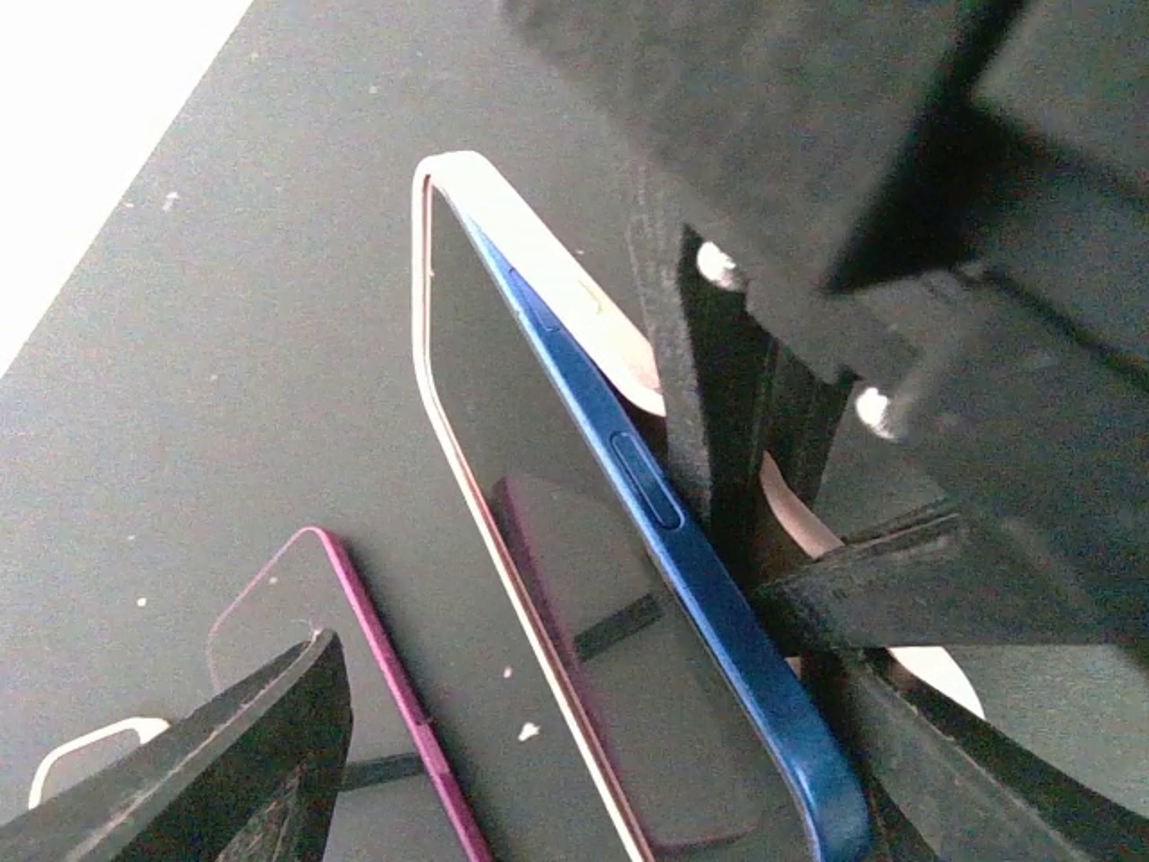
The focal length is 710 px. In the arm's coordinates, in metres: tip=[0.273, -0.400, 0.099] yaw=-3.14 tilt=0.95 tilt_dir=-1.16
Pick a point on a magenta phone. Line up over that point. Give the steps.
Magenta phone: at (293, 600)
Going straight down, the gripper lands at: (767, 702)
Offset right in the image ≈ -0.163 m
Offset up in the image ≈ 0.035 m
Image right, in the arm's axes = (cos(yaw), sin(yaw)) = (cos(-3.14), sin(-3.14)) = (-1.000, -0.002)
Image up, in the arm's axes = (-sin(yaw), cos(yaw)) = (0.002, -1.000)
Move = offset right * image right + offset up * image up = -0.163 * (-1.000, -0.002) + 0.035 * (0.002, -1.000) = (0.163, -0.035) m
Goal = tip + move = (0.273, -0.400) + (0.163, -0.035) = (0.436, -0.435) m
Distance to move = sqrt(0.163^2 + (-0.035)^2) = 0.167 m
Lined up before the move (within 0.02 m)? 0.167 >= 0.02, so no
